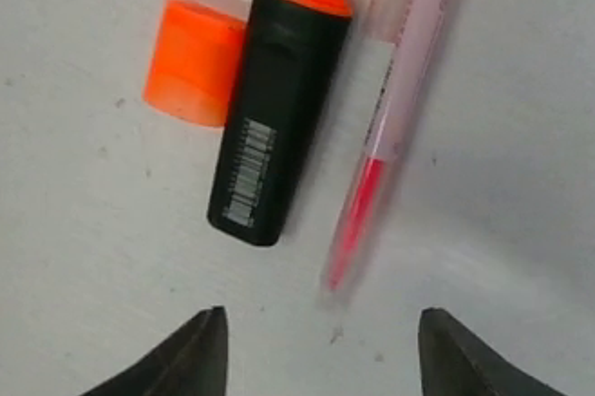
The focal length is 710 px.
In this image, the thin pink pen located at x=420, y=44 sits on the gripper's right.
In the pointing direction, the distance still to close between the jaws and the thin pink pen located at x=420, y=44 is 0.07 m.
